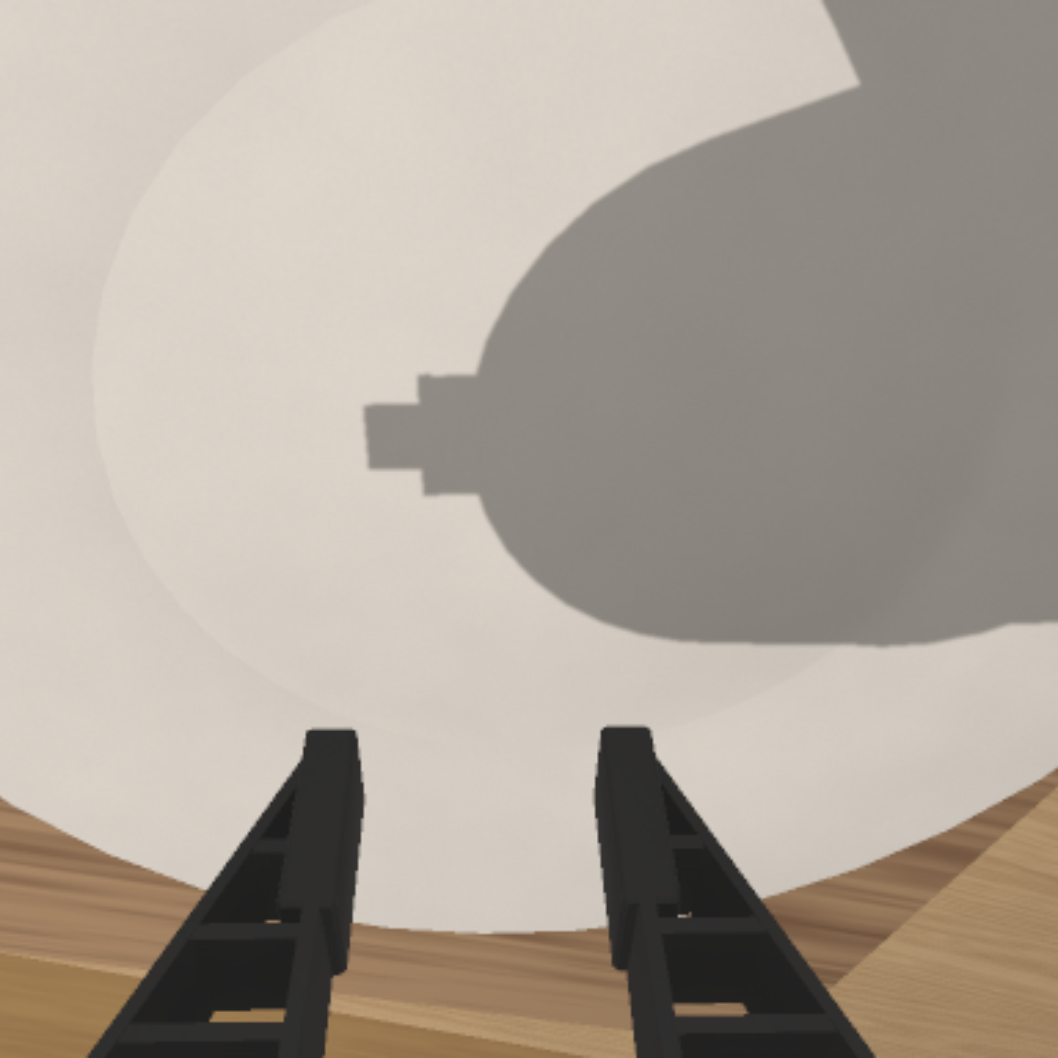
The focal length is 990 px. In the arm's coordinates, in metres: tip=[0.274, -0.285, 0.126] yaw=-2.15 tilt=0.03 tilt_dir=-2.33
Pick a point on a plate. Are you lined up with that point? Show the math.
Plate: at (502, 411)
Spot straight below the gripper: (468, 468)
Offset right in the image ≈ 0.006 m
Offset up in the image ≈ 0.011 m
Image right, in the arm's axes = (cos(yaw), sin(yaw)) = (cos(-2.15), sin(-2.15)) = (-0.547, -0.837)
Image up, in the arm's axes = (-sin(yaw), cos(yaw)) = (0.837, -0.547)
Move = offset right × image right + offset up × image up = 0.006 × (-0.547, -0.837) + 0.011 × (0.837, -0.547) = (0.006, -0.011) m
Target = tip + move = (0.274, -0.285) + (0.006, -0.011) = (0.280, -0.296) m
Distance to move = √(0.006² + (-0.011)²) = 0.013 m
Lined up (within 0.02 m)? 0.013 < 0.02, so yes
